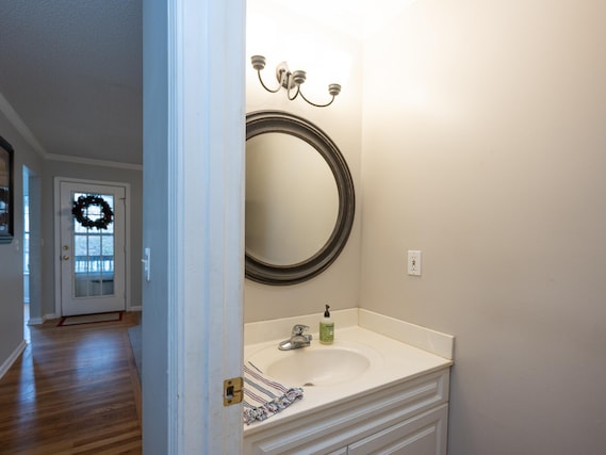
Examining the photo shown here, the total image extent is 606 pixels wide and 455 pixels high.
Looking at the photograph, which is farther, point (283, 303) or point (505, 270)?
point (283, 303)

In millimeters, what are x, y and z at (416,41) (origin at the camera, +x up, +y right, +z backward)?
(816, 498, -1387)

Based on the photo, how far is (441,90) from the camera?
1287 millimetres

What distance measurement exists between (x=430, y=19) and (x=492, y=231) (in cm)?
92

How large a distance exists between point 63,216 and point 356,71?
435cm

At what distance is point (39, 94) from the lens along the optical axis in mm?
2356

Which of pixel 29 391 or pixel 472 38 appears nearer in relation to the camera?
pixel 472 38

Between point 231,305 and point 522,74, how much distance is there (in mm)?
1170

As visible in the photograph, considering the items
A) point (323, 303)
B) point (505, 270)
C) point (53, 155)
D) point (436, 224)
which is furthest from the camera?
point (53, 155)

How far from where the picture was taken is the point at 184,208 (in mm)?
551

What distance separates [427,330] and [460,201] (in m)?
0.54

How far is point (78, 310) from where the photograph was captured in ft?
14.2

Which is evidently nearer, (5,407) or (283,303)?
(283,303)

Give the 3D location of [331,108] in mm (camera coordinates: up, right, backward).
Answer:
(582, 140, -1541)

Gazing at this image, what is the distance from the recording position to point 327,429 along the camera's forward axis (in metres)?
0.93

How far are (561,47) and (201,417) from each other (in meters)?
1.37

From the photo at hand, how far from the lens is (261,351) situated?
1.28m

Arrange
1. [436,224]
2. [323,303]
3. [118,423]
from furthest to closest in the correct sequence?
[118,423] > [323,303] > [436,224]

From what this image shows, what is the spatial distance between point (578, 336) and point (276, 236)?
1.07 metres

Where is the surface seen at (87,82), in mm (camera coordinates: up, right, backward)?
(1013, -1506, -2180)

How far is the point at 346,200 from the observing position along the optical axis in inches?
62.6

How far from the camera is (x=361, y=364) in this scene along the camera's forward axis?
129cm

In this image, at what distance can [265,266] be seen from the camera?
135 cm
